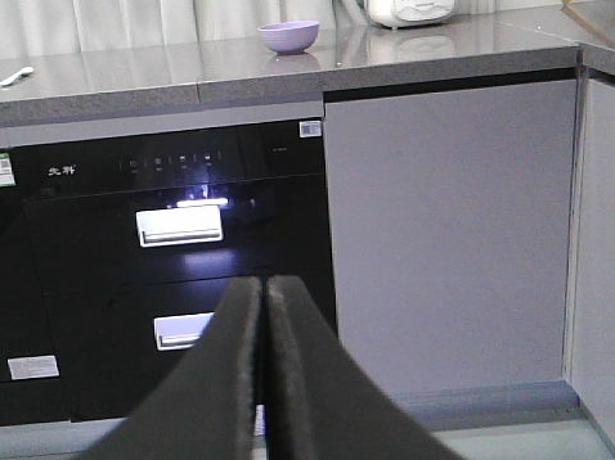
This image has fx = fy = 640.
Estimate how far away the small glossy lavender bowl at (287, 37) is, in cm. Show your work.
Physical size ~ 11.7 cm
Edges: (261, 37), (317, 37)
Size in pixels = 317 - 261 = 56 px
Distance from the camera = focal length * physical size / size in pixels = 640 * 11.7 / 56 = 133.7 cm
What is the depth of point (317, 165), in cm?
123.7
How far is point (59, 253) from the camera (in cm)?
129.0
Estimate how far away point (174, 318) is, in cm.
134.3
